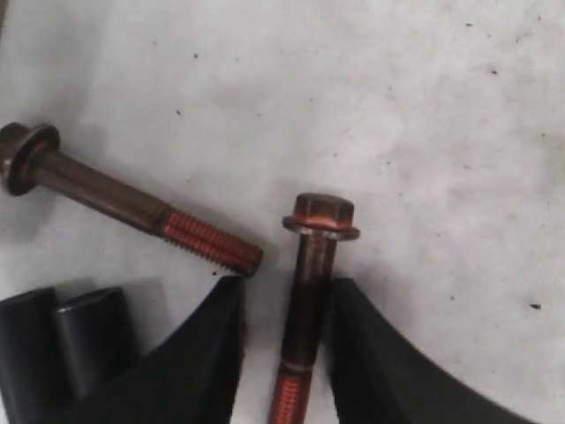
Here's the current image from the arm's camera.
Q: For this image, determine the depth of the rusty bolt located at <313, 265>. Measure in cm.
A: 11.0
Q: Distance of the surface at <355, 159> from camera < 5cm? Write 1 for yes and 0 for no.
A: 0
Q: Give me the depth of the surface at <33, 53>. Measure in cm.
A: 12.2
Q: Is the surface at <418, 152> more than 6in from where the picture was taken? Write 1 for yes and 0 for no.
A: 0
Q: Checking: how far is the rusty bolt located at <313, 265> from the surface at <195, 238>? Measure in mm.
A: 32
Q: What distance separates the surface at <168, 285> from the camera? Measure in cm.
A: 12.3
